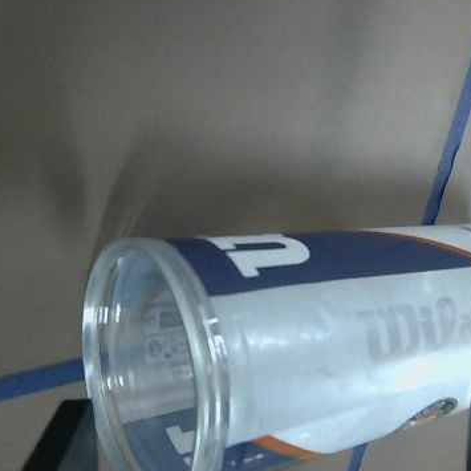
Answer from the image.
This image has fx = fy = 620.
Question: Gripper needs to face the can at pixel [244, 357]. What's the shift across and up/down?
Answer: Left: 0.009 m, up: 0.014 m

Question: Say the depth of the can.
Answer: 0.155 m

